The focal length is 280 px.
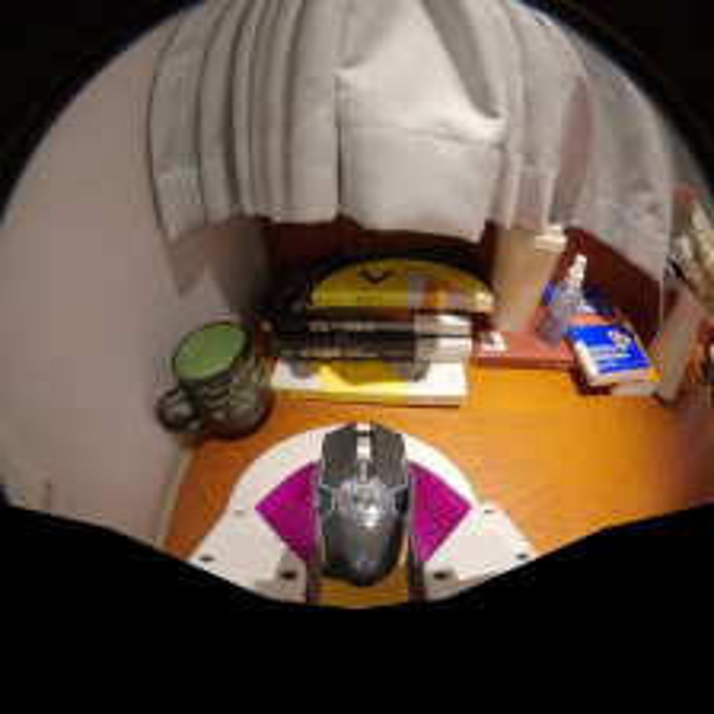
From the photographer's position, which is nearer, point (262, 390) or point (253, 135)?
point (253, 135)

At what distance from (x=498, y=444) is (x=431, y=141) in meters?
0.277

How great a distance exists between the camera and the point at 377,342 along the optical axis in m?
0.296

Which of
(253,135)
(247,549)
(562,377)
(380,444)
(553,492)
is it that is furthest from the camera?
(562,377)

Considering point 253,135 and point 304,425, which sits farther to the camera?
point 304,425

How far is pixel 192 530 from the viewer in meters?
0.196

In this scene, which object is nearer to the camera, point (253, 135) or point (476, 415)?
point (253, 135)

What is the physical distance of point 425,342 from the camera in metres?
0.291

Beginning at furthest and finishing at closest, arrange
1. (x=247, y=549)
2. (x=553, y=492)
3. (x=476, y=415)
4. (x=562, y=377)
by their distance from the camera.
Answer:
(x=562, y=377), (x=476, y=415), (x=553, y=492), (x=247, y=549)

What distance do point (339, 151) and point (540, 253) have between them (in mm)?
235

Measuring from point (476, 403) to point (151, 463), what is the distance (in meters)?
0.356

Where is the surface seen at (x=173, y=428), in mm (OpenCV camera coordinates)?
(-181, 72, 224)

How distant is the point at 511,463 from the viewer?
0.780 feet

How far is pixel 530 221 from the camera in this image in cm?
19.4

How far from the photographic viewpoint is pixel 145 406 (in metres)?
0.200

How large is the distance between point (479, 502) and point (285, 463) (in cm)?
19.0

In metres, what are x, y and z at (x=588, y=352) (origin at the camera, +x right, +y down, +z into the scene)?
(0.310, -0.005, 0.277)

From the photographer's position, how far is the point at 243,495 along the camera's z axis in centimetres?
22.7

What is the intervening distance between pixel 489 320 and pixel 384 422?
0.685 ft

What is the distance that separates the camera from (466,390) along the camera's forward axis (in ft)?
1.017

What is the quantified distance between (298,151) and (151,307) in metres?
0.188

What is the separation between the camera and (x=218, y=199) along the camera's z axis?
22.0cm

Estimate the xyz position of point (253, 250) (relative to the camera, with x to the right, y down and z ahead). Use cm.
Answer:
(-16.0, -16.3, 38.6)
